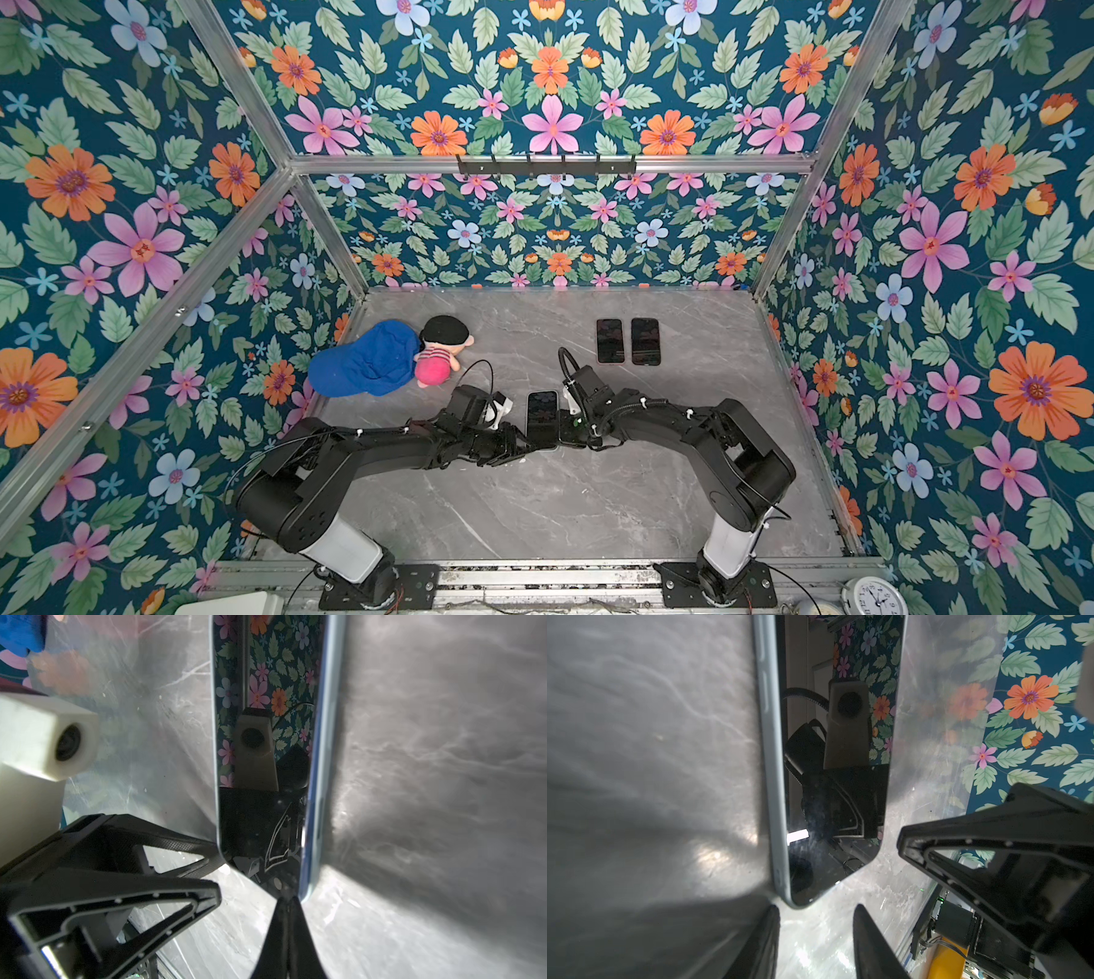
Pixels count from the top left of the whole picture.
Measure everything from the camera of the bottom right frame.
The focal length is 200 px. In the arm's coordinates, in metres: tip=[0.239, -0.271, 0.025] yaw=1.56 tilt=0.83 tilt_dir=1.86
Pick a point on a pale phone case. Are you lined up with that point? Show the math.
Pale phone case: pixel (772, 774)
Going straight down, the gripper lands at: (816, 917)
Error right in the image ≈ -0.012 m
Error up in the image ≈ 0.062 m
Image right, in the arm's axes = (cos(yaw), sin(yaw)) = (cos(1.56), sin(1.56)) = (0.011, 1.000)
Image up, in the arm's axes = (-sin(yaw), cos(yaw)) = (-1.000, 0.011)
Move = error right × image right + error up × image up = -0.012 × (0.011, 1.000) + 0.062 × (-1.000, 0.011) = (-0.062, -0.011) m
Target = tip + move = (0.239, -0.271) + (-0.062, -0.011) = (0.177, -0.282) m
Length of the move = √((-0.062)² + (-0.011)²) = 0.063 m
Lined up (within 0.02 m)? 0.063 ≥ 0.02, so no
